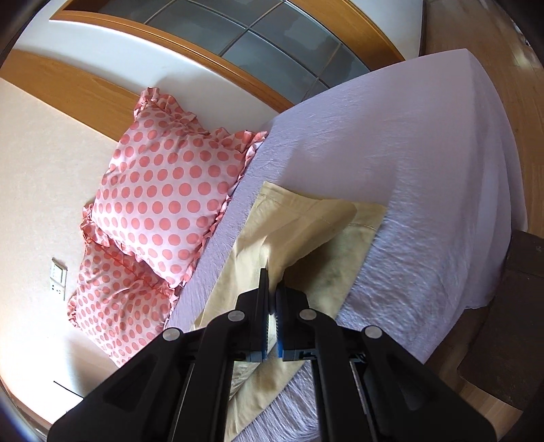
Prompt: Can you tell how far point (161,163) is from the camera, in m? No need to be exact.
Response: The depth is 0.42 m.

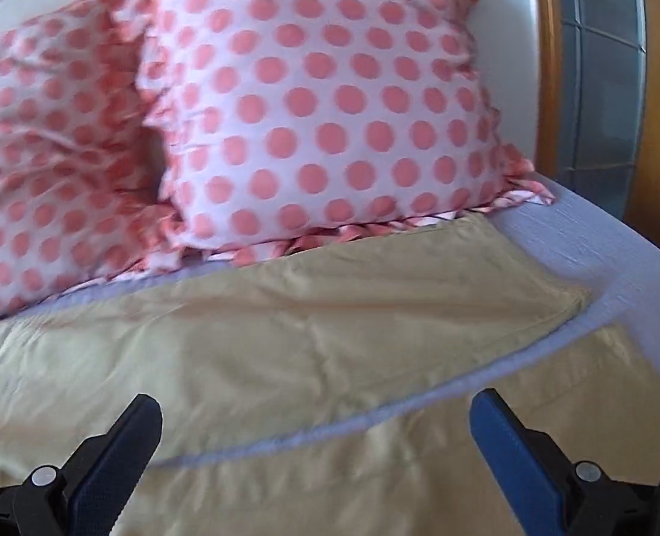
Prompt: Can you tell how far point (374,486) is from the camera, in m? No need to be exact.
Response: The depth is 0.17 m.

